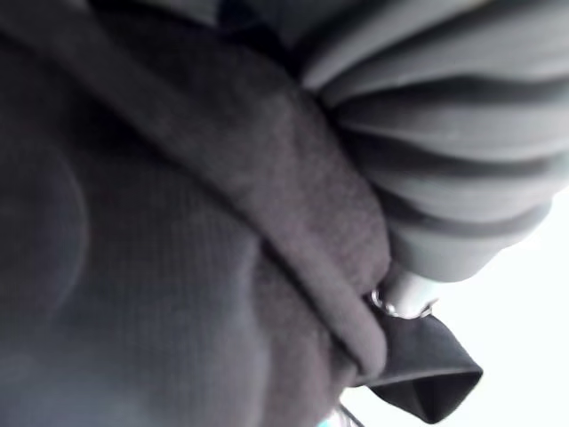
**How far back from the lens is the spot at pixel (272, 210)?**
It's 62mm away.

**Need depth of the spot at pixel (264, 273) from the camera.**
63mm.

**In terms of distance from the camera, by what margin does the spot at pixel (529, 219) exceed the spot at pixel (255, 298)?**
Close to 20mm.

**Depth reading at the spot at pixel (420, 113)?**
The depth is 62mm.

